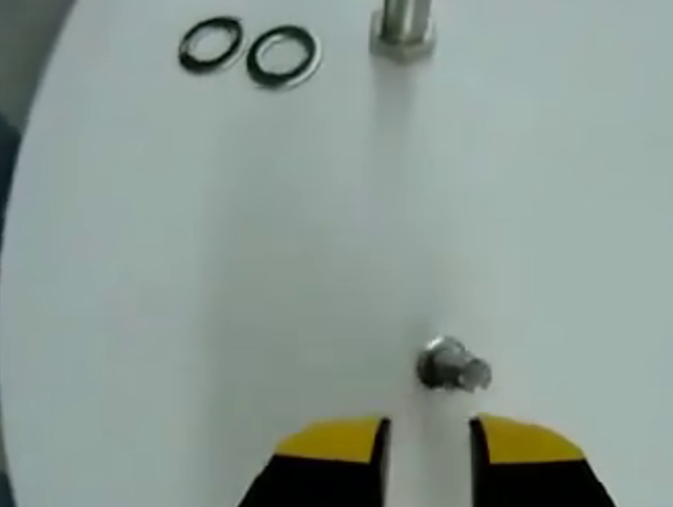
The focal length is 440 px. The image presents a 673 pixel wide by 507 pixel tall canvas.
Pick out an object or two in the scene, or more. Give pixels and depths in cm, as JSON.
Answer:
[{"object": "washers", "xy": [287, 52], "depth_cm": 18.8}]

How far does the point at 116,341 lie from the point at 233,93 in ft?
0.393

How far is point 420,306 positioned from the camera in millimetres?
162

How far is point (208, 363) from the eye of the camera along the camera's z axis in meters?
0.164

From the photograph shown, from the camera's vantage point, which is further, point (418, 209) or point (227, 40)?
point (227, 40)

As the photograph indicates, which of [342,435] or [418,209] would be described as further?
[418,209]

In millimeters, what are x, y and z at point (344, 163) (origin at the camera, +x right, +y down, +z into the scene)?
(3, -36, 175)

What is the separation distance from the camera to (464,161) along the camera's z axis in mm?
172

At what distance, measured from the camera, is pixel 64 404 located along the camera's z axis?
6.50 inches

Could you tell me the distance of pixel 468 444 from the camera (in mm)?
151

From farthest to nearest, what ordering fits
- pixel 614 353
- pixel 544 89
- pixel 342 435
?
pixel 544 89 → pixel 614 353 → pixel 342 435

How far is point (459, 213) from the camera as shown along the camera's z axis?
168 millimetres

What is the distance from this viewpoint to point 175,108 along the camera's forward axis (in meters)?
0.187

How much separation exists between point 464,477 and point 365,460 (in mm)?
89

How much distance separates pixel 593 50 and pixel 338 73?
13.3cm

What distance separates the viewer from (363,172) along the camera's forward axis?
17.4 cm

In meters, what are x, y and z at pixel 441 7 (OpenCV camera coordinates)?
(0.048, -0.123, 0.189)

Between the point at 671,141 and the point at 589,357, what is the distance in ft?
0.395
